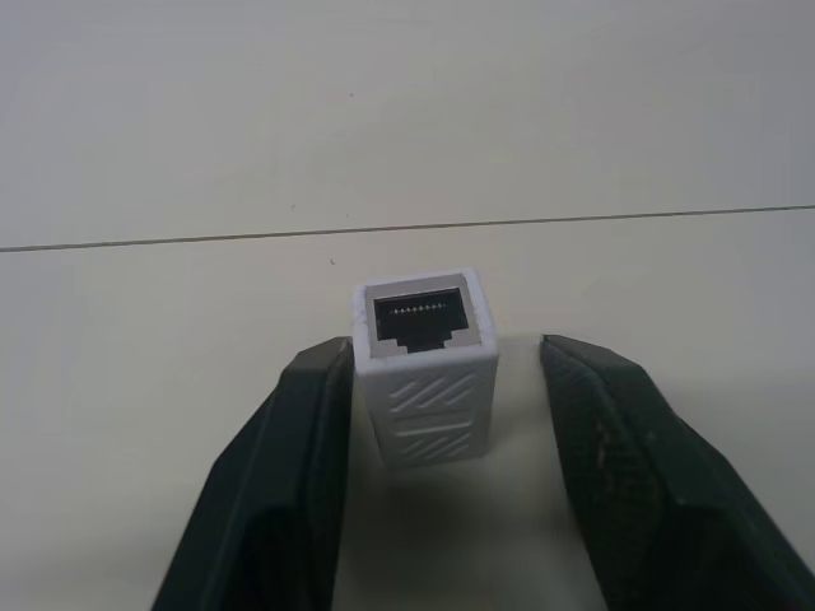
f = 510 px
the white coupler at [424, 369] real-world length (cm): 3.4
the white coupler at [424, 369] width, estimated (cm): 2.2
